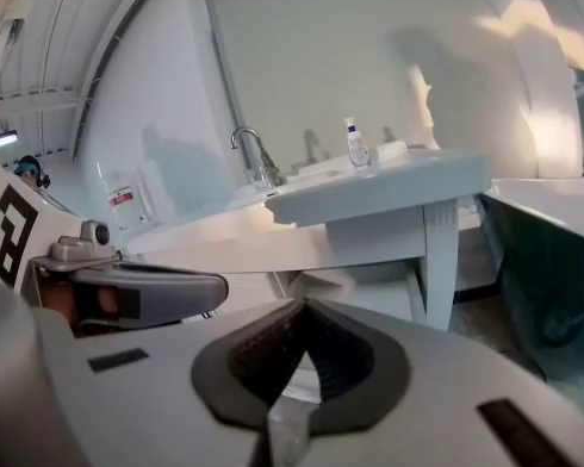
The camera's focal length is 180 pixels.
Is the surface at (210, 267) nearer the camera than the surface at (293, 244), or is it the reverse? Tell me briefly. The surface at (293, 244) is closer to the camera.
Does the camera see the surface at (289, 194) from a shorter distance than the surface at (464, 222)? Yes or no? Yes
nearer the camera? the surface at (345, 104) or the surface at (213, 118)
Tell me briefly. The surface at (345, 104) sits closer.
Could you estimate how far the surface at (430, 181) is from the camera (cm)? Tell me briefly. That's 14.9 cm.
